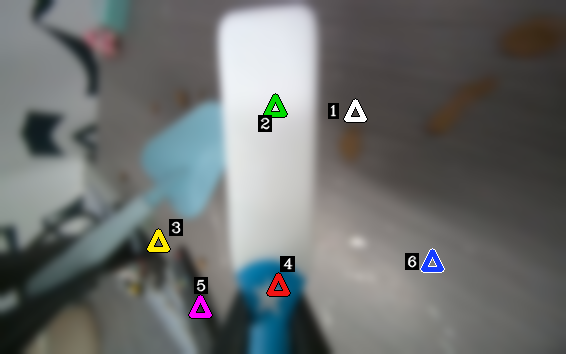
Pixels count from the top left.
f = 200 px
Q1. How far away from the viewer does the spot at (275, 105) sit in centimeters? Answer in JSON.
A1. {"estimate_cm": 6.7}

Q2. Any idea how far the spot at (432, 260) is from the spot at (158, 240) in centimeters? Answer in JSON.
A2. {"estimate_cm": 39.1}

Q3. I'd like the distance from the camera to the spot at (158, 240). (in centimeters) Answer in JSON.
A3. {"estimate_cm": 35.9}

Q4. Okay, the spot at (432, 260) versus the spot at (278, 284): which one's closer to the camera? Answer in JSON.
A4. {"estimate": "spot at (278, 284)"}

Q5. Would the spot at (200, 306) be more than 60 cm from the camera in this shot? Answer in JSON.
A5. {"estimate": false}

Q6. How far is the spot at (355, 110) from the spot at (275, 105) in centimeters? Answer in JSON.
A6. {"estimate_cm": 11.5}

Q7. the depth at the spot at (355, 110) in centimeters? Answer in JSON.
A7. {"estimate_cm": 15.8}

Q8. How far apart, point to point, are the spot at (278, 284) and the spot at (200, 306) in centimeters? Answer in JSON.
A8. {"estimate_cm": 26.3}

